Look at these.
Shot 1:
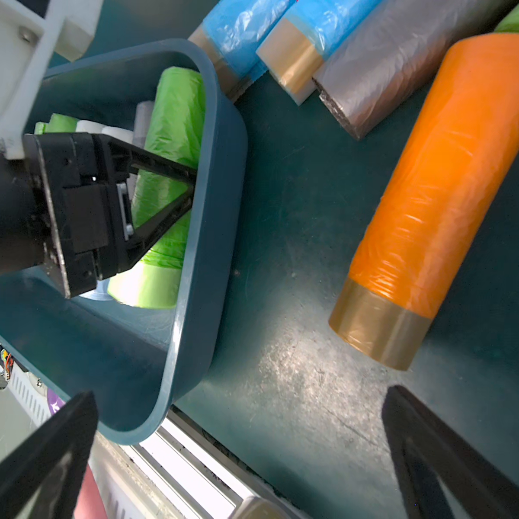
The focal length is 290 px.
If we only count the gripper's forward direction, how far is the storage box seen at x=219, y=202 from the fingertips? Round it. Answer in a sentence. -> The forward offset of the storage box seen at x=219, y=202 from the gripper's fingertips along the tool axis is 0.12 meters.
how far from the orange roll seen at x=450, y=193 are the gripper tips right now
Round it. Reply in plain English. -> Straight-line range from the fingertips to the orange roll seen at x=450, y=193: 0.13 meters.
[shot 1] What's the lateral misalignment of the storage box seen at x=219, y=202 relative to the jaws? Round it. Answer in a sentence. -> With respect to the gripper tips, the lateral displacement of the storage box seen at x=219, y=202 is 0.01 meters left.
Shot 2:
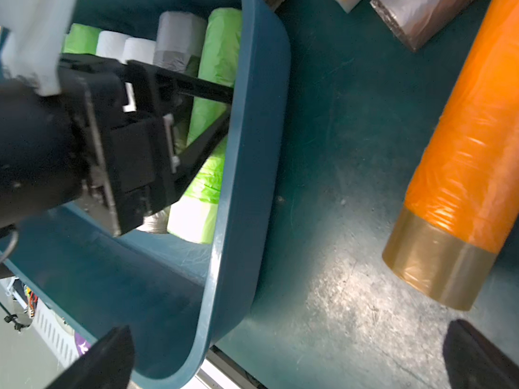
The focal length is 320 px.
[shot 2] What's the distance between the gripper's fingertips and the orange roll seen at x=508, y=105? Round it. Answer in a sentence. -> The gap from the gripper tips to the orange roll seen at x=508, y=105 is around 0.12 meters.
